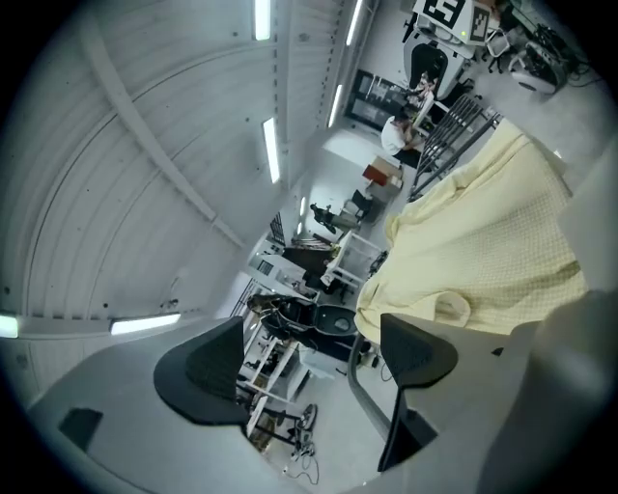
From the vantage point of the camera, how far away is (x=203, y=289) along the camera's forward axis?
2.614 meters

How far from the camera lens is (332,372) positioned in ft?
4.868

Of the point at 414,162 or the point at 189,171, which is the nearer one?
the point at 189,171

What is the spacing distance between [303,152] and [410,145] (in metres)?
3.054

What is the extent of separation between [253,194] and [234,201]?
0.566 metres

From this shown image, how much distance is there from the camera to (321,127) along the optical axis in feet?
12.653

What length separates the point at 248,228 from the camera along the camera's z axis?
3.373 metres

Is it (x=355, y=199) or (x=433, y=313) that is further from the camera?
(x=355, y=199)

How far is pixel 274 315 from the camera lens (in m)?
1.299

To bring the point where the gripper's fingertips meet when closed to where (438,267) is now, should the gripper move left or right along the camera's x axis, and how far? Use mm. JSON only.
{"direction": "right", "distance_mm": 240}

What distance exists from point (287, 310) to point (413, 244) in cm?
128.5

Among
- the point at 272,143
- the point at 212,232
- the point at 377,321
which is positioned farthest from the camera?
the point at 212,232

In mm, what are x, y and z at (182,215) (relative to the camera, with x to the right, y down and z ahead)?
(-1704, -396, 1501)

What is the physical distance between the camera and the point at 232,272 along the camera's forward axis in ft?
10.694

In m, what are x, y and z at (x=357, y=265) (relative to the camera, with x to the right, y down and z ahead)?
(1.107, 0.507, 3.639)

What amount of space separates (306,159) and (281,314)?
14.578ft

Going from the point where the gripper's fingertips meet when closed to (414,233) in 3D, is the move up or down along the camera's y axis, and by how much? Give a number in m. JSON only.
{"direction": "up", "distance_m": 0.090}

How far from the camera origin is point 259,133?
6.442 ft

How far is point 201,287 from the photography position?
99.16 inches

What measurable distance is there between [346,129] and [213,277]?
5.746m

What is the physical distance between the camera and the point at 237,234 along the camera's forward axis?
3016mm

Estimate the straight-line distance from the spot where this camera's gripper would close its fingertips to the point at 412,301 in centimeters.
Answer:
25.4

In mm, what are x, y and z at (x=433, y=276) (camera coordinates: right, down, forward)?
(238, 61, 244)

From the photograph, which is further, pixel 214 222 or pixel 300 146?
pixel 300 146

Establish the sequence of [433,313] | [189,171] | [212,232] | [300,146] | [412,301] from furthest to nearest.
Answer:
[300,146] → [212,232] → [189,171] → [412,301] → [433,313]

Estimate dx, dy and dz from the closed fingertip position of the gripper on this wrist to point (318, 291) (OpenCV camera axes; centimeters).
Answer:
(7.8, 101.6, 320.3)

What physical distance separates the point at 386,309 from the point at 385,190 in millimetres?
3933
